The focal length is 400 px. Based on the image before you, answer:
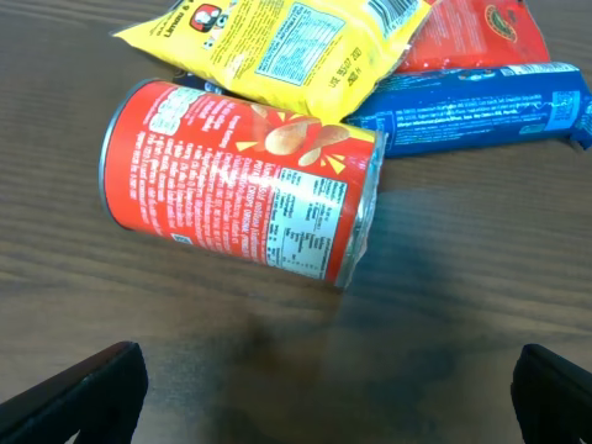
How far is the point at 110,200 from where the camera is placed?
6.37 inches

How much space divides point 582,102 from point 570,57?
0.102 m

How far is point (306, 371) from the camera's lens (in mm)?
173

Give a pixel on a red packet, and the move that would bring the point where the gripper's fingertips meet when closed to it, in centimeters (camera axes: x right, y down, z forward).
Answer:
[470, 30], offset (10.1, -15.2, 14.2)

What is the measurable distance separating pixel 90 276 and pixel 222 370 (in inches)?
3.04

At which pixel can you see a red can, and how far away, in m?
[242,185], 0.146 m

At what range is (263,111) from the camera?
16.0 cm

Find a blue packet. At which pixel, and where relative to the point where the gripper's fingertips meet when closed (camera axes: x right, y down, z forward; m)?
(485,111), offset (0.096, -0.094, 0.115)

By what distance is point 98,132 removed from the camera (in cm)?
23.5

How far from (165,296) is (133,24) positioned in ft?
0.661

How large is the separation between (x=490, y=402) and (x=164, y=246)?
16.6 cm

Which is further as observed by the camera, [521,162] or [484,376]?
[521,162]

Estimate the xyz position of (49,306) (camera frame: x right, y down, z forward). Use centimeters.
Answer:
(-11.0, 3.8, 18.6)

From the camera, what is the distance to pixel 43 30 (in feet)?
0.908

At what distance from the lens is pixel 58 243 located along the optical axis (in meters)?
0.201

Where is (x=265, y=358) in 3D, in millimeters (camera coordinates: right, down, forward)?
(-13, 59, 176)

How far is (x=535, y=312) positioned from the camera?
0.612 feet

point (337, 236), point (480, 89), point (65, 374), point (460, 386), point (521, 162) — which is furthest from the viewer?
point (521, 162)

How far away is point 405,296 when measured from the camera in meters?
0.190

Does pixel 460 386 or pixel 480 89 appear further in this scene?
pixel 480 89

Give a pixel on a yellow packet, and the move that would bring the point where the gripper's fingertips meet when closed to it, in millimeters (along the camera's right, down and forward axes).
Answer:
(286, 45), offset (-11, -120, 100)
